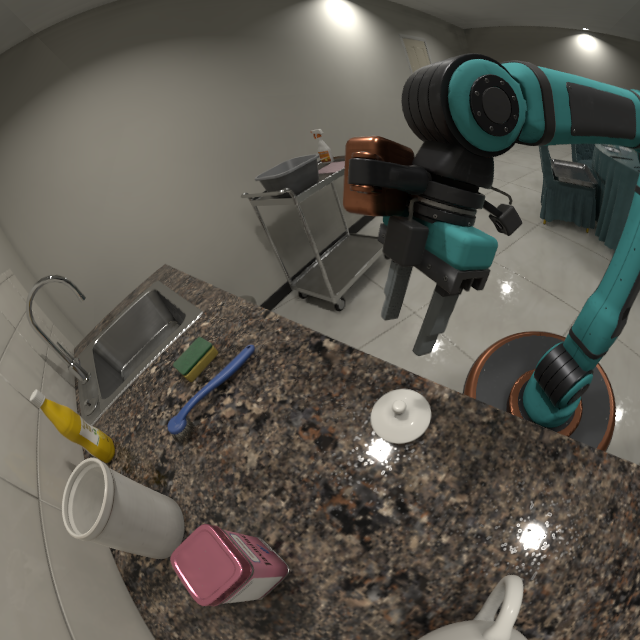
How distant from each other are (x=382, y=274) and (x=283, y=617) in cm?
211.7

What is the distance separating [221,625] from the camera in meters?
0.21

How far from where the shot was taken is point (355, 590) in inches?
8.99

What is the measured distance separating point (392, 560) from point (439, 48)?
5833 mm

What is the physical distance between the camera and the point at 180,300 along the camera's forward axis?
87.2 centimetres

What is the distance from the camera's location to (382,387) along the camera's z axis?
42.9 centimetres

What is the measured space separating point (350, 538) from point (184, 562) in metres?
0.20

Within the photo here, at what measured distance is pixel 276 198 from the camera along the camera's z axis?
1.57 meters

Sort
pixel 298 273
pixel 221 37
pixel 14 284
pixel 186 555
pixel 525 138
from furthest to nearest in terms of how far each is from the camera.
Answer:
pixel 298 273
pixel 221 37
pixel 14 284
pixel 186 555
pixel 525 138

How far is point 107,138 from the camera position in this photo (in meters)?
1.03

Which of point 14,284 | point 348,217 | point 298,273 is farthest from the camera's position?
point 348,217

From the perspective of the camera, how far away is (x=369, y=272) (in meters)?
2.21

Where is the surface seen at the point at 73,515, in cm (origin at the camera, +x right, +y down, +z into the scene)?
(-35.2, 27.9, 23.2)

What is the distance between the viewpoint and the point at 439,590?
199 mm

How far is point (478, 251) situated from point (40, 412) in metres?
0.89

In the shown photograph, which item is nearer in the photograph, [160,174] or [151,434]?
[151,434]

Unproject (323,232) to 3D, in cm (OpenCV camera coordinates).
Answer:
(3.1, -76.5, 243.8)

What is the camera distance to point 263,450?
41.1 cm

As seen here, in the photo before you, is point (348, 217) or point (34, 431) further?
point (348, 217)

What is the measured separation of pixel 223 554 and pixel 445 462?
282mm

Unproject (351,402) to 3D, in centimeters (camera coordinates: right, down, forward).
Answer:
(4.8, 12.7, 42.8)

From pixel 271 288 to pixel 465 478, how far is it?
6.734ft
